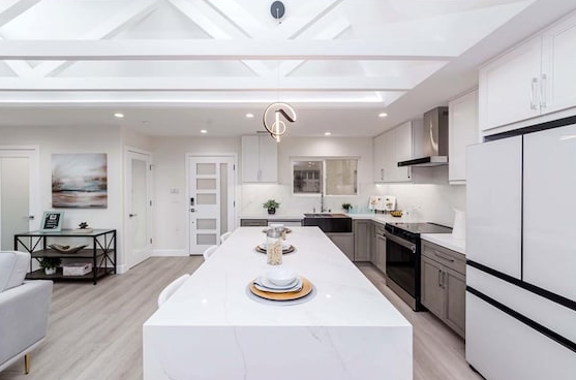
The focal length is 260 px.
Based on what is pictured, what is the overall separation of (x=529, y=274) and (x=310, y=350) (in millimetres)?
1473

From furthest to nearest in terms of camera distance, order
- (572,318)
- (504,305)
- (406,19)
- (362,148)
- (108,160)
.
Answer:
(362,148), (108,160), (406,19), (504,305), (572,318)

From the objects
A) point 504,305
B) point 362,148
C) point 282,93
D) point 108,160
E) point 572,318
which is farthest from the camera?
point 362,148

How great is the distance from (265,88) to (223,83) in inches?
15.3

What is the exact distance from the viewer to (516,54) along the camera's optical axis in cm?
177

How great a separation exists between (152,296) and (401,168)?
403 cm

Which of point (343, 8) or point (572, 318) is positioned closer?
point (572, 318)

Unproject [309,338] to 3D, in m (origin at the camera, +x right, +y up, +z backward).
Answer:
(0.09, -0.59, -1.05)

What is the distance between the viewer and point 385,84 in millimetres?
2505

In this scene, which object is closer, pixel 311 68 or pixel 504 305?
pixel 504 305

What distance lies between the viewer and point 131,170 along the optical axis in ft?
15.1

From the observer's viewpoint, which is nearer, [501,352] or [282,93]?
[501,352]

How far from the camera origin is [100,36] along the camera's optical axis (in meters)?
2.39

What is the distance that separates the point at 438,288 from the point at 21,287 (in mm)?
3696

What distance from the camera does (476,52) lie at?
6.13 feet

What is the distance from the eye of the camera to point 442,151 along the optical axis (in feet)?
10.4

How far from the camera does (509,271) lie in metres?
1.73

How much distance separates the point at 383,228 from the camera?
4.18 metres

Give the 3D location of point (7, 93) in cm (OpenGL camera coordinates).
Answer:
(-332, 114, -303)

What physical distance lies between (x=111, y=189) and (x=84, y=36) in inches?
99.4

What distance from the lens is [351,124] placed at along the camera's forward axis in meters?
4.14

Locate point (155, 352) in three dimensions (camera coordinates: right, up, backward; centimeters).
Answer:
(-53, -65, -102)

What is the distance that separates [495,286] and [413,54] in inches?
68.4
